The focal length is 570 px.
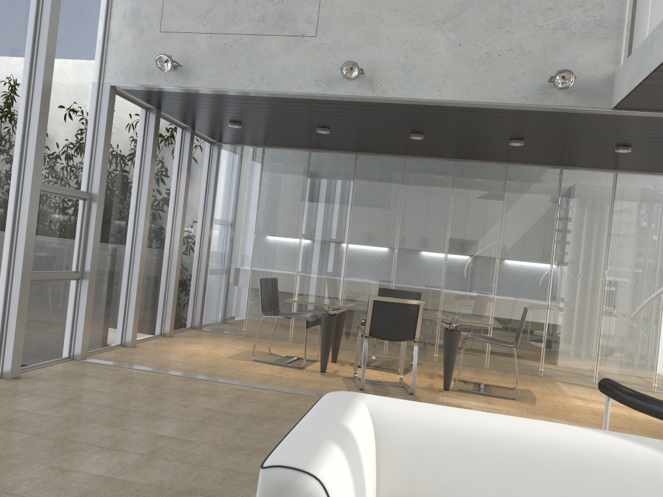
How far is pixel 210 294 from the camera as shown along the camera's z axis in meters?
8.24

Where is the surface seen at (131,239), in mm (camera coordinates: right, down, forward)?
(-2243, -98, 6428)

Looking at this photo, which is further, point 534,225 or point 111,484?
point 534,225

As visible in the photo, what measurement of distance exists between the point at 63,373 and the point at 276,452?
13.2 ft

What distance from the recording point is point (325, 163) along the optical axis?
7.97 m

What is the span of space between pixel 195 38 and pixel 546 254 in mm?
4928

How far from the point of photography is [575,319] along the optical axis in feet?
23.9

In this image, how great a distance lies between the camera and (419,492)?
2.13m

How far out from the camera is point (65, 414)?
3.91 metres

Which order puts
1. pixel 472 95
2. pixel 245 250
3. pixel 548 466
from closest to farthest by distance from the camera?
pixel 548 466 < pixel 472 95 < pixel 245 250

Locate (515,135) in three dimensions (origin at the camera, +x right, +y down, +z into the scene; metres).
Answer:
(1.90, -1.17, 5.94)

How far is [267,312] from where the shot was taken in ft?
21.7

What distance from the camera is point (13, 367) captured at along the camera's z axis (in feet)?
15.3

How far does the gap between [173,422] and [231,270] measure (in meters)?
4.30

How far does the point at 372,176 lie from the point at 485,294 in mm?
2173

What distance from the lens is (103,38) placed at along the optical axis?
5.56 m

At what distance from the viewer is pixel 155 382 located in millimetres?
5012

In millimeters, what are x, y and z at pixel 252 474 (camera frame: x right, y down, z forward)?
(-445, 1269, 3220)

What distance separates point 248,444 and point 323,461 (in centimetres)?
224

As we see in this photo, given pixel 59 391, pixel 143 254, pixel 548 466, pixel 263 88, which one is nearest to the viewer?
pixel 548 466

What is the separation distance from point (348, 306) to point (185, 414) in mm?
2369

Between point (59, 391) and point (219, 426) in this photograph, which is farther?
point (59, 391)

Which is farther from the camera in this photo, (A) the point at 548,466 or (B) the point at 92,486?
(B) the point at 92,486
